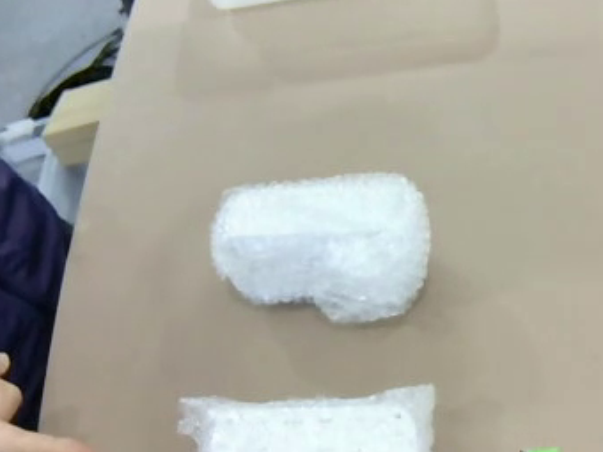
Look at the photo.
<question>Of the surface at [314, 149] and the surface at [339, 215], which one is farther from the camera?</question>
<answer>surface at [314, 149]</answer>
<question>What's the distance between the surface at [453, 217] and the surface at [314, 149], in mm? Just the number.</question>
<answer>143</answer>
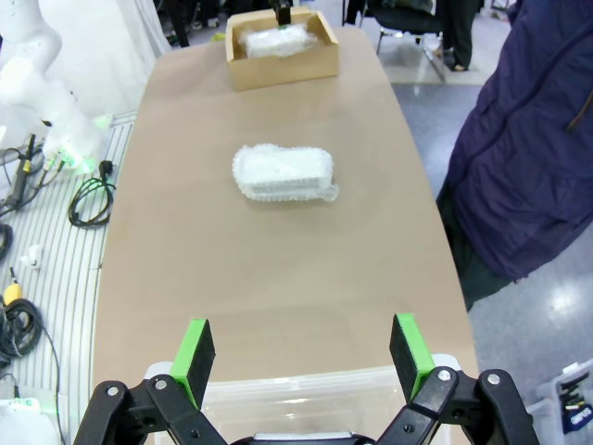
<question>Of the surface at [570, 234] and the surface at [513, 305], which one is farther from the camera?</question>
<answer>surface at [513, 305]</answer>
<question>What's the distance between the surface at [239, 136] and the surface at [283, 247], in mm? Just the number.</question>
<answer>263</answer>
